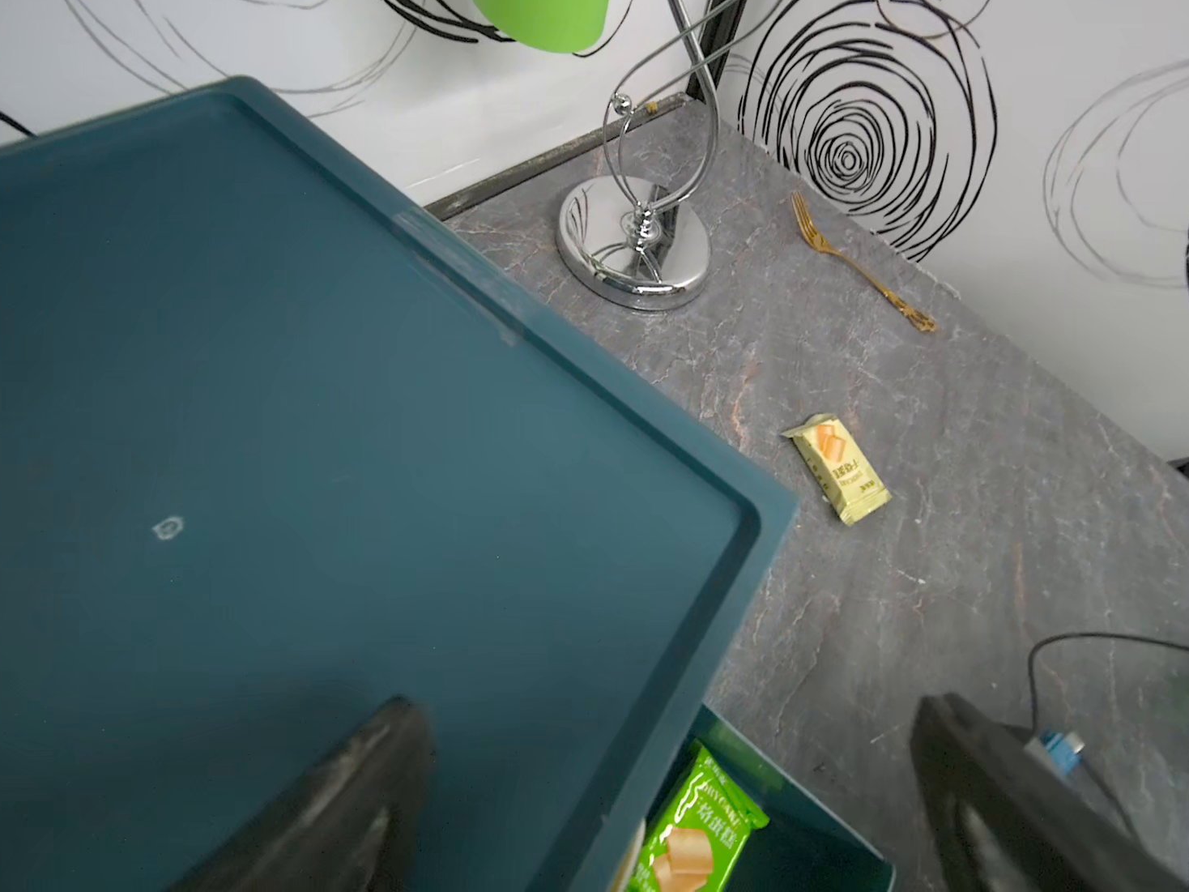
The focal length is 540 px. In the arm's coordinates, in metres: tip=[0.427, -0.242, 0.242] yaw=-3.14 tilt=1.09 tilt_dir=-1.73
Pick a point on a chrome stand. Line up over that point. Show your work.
Chrome stand: pixel (629, 238)
Going straight down, the gripper lands at: (649, 728)
Gap right in the picture: about 0.028 m (measured in the arm's xy plane; from this camera angle, the point appears left of the landing spot)
Gap up in the picture: about 0.384 m
Picture right, in the arm's axes = (cos(yaw), sin(yaw)) = (cos(-3.14), sin(-3.14)) = (-1.000, -0.002)
Picture up, in the arm's axes = (-sin(yaw), cos(yaw)) = (0.002, -1.000)
Move = gap right * picture right + gap up * picture up = 0.028 * (-1.000, -0.002) + 0.384 * (0.002, -1.000) = (-0.027, -0.384) m
New position = tip + move = (0.427, -0.242) + (-0.027, -0.384) = (0.400, -0.626) m
Length of the move = sqrt((-0.027)^2 + (-0.384)^2) = 0.385 m
Lined up before moving (within 0.02 m)? 0.385 >= 0.02, so no
